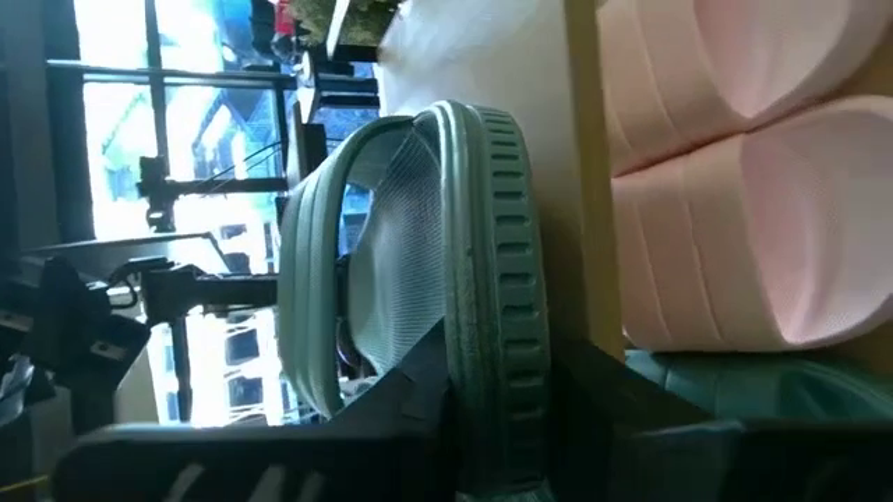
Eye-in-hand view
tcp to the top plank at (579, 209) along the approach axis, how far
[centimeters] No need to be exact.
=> around 3 cm
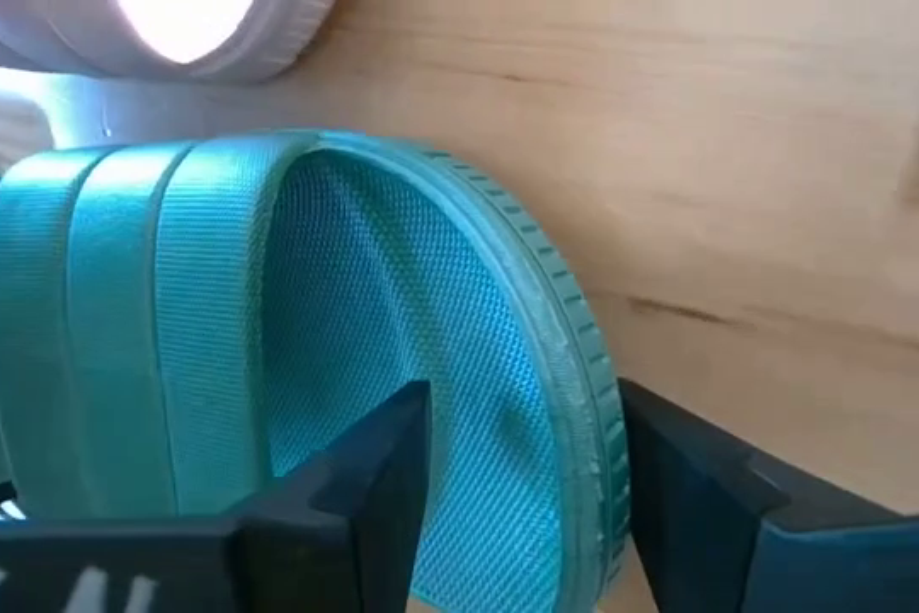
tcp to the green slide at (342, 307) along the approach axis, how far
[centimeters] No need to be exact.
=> around 2 cm
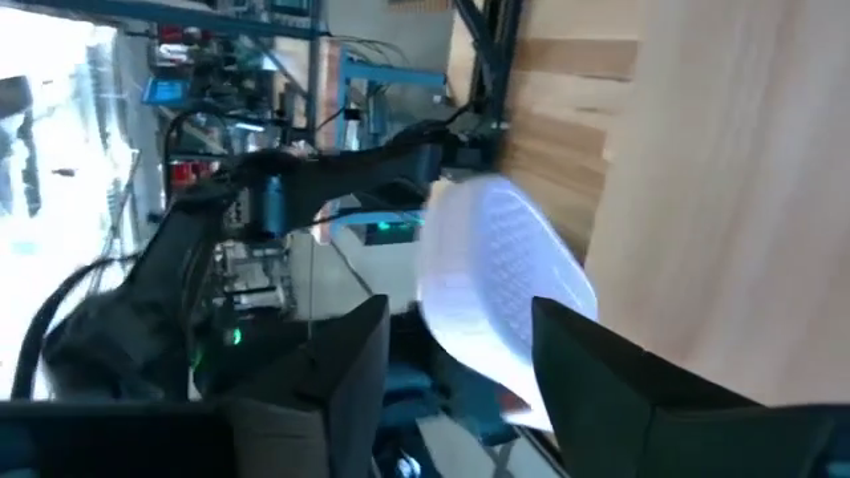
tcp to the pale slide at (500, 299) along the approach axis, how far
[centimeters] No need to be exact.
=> around 5 cm
